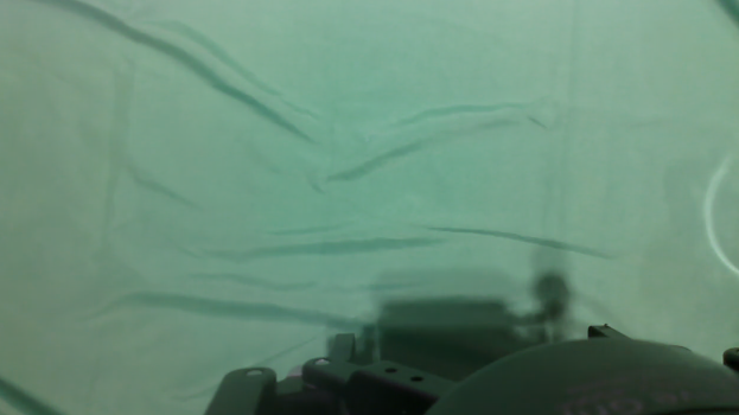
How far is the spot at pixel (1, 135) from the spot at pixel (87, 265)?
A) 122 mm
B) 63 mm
A

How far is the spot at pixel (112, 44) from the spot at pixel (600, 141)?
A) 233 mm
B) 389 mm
B

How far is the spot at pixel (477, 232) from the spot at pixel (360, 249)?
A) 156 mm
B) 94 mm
B

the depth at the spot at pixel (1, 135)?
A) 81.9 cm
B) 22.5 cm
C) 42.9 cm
C

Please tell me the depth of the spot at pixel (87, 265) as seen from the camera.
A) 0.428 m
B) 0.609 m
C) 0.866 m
A

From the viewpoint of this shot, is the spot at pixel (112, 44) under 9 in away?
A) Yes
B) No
B

